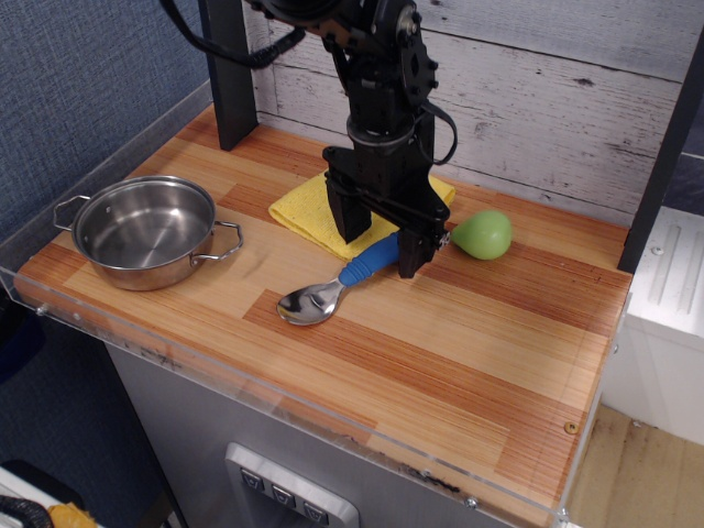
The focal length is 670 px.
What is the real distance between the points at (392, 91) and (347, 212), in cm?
11.9
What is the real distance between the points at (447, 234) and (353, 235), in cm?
8.7
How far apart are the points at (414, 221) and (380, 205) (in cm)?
3.1
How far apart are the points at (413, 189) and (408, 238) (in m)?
0.030
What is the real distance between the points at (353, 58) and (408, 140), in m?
0.057
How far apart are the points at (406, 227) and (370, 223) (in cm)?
7.2
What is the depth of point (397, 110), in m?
0.372
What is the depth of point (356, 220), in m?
0.473
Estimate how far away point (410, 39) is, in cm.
33.7
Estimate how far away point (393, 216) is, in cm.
43.1
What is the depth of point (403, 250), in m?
0.428
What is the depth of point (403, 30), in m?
0.331
